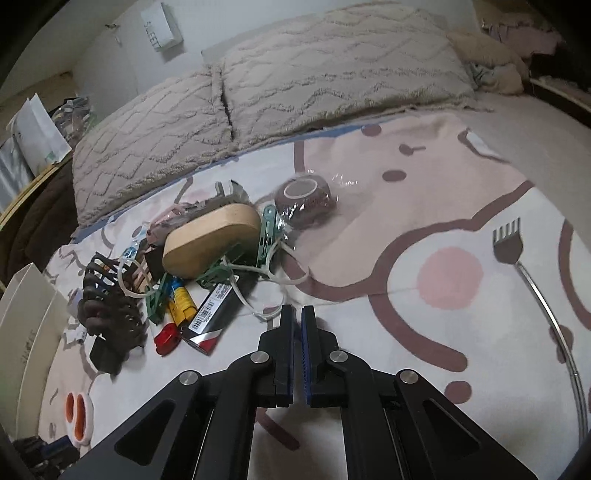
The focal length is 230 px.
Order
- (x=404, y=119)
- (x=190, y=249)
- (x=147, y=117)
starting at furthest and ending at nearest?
1. (x=147, y=117)
2. (x=404, y=119)
3. (x=190, y=249)

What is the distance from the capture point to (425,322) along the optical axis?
10.0cm

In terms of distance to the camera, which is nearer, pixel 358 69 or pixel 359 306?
pixel 359 306

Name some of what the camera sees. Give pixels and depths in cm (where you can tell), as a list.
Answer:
- scissors (79,417)
- wooden case (211,244): 15.8 cm
- wrapped brown roll (305,196): 17.3 cm

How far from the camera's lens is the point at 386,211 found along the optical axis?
0.17 metres

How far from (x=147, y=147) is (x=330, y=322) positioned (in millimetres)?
626

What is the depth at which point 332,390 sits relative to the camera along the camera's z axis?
6.6 cm

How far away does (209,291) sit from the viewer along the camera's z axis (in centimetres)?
16.5

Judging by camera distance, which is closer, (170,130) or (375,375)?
(375,375)

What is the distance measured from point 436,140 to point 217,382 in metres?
0.30

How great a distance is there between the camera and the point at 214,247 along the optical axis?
16.1 cm

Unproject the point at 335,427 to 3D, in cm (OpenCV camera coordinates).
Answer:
(1.7, 7.7, 7.9)

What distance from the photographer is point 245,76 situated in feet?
1.44

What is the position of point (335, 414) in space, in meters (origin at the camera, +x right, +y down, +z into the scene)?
(0.017, 0.072, 0.083)

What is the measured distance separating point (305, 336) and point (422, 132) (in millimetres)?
264

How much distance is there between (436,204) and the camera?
6.04 inches

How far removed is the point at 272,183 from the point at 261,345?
0.608ft

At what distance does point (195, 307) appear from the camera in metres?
0.15
